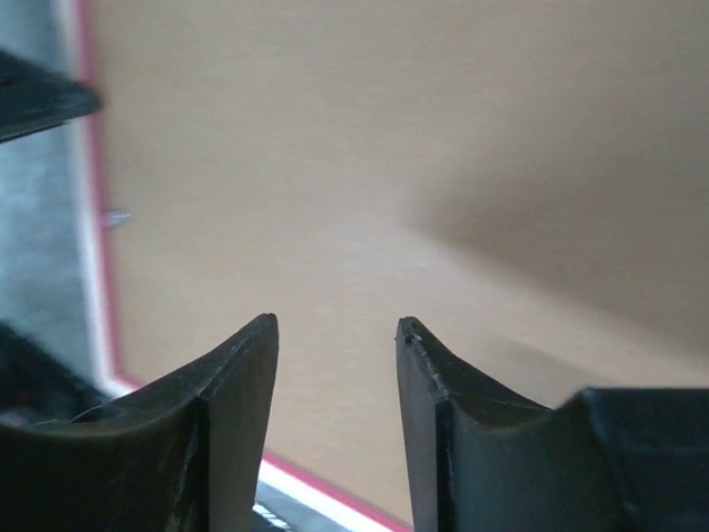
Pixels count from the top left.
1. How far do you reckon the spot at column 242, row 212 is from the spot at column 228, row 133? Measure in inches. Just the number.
1.4
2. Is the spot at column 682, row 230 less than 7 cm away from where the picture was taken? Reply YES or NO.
NO.
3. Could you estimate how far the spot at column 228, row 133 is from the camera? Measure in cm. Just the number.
22.3
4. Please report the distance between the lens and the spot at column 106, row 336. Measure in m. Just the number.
0.313
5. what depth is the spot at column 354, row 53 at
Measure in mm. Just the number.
184
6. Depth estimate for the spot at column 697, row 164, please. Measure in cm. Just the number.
14.3
